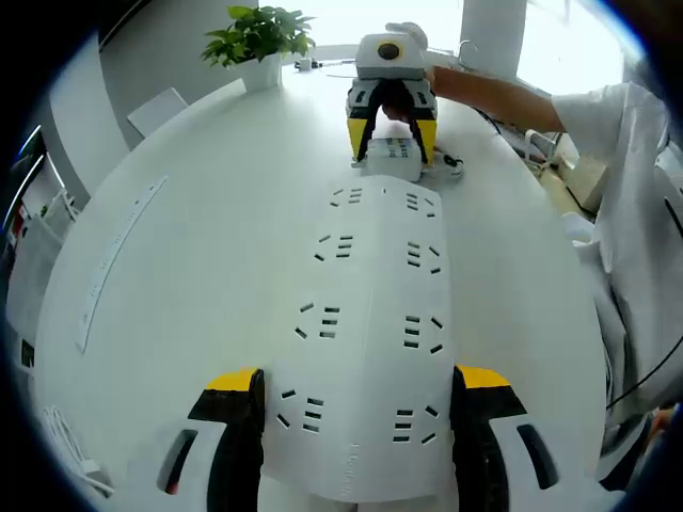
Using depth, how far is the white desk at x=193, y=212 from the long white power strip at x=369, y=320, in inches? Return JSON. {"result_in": 8.7}
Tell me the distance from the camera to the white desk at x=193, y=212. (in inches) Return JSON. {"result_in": 7.8}
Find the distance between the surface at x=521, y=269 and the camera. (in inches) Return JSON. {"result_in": 6.0}
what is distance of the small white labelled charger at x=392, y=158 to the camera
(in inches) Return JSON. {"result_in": 7.0}
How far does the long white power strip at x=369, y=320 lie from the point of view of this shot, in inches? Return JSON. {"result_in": 4.0}
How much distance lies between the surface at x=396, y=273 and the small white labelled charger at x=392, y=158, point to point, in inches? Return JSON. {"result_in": 4.5}
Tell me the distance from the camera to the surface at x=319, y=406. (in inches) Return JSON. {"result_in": 3.1}
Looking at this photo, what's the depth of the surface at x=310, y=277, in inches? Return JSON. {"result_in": 4.7}
